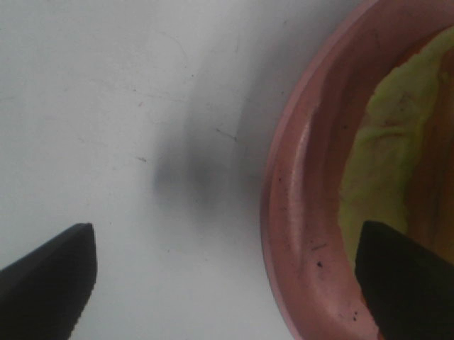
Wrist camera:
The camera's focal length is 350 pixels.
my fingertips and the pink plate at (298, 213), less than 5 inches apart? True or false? true
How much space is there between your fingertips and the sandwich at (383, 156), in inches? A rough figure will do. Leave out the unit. 3
